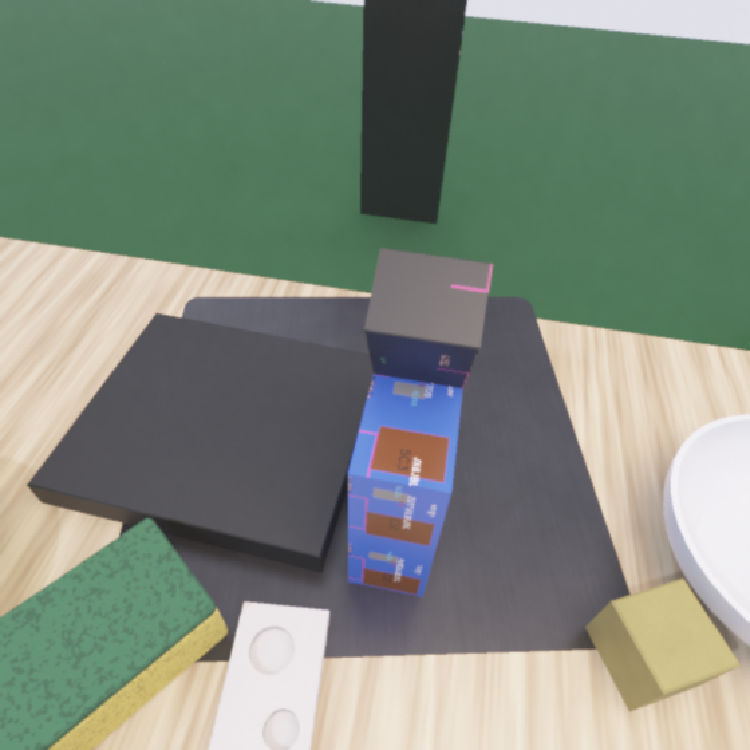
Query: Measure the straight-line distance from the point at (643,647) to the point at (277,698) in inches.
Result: Around 6 inches
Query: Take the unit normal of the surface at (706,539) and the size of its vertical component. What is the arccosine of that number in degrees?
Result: Around 0°
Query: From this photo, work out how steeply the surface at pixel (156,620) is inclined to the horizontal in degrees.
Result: Around 0°
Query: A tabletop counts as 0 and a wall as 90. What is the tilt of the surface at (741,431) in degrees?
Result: Around 78°
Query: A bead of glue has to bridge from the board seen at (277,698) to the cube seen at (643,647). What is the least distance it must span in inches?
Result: Around 5 inches
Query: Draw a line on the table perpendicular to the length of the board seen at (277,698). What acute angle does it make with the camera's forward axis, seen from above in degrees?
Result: Around 85°
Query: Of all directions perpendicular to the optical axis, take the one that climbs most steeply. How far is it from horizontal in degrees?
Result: Around 42°
